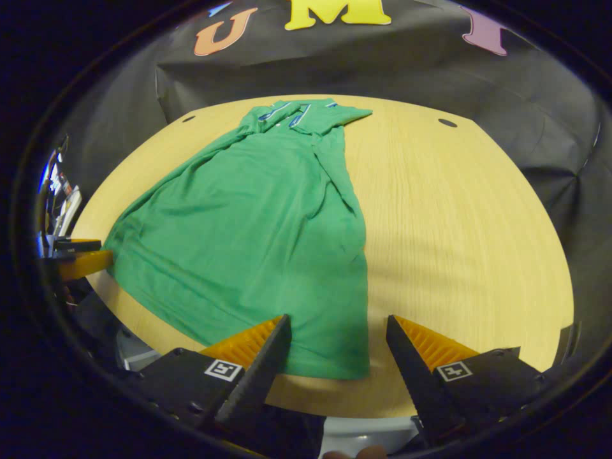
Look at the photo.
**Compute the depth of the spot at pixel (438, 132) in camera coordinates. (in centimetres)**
Roughly 32.9 cm.

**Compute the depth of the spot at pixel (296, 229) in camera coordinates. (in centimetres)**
Roughly 20.2 cm.

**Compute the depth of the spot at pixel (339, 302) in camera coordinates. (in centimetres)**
Roughly 15.7 cm.

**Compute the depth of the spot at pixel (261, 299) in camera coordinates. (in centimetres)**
Roughly 16.5 cm.

